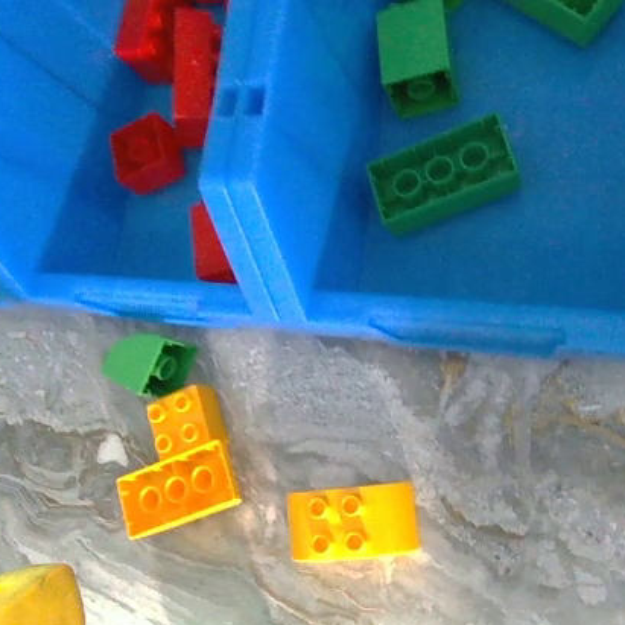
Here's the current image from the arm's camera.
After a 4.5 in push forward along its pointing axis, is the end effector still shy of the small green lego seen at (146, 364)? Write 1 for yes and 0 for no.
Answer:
1
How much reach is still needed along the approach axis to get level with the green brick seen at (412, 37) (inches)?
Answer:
about 9.6 in
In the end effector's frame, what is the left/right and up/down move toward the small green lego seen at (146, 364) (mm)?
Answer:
106 mm left, 55 mm down
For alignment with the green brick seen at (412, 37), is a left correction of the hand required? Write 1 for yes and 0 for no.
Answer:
0
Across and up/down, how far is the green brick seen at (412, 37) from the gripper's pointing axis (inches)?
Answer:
1.0 in right, 3.7 in up
